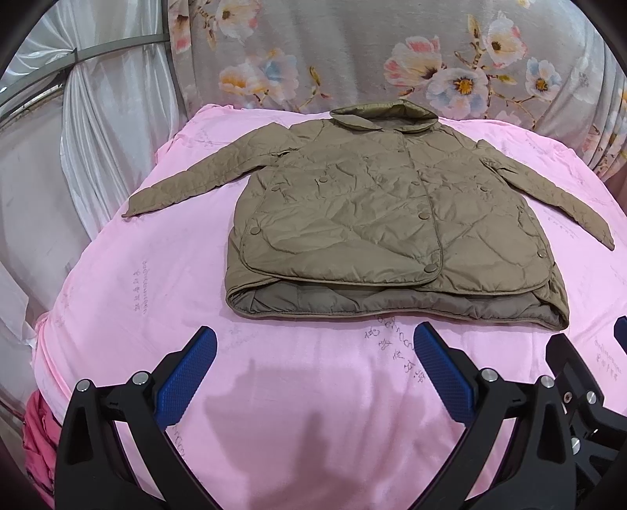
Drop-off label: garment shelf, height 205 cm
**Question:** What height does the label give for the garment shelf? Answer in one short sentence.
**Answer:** The label gives a height of 205 cm.

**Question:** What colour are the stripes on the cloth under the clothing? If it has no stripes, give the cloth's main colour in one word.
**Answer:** Pink

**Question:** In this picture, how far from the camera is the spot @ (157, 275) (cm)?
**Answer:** 30.3

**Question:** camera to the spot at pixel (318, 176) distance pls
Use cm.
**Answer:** 38.2

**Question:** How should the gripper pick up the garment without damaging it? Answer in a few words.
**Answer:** Pinch the fabric gently, avoiding the buttons.

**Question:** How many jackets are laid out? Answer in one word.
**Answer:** One

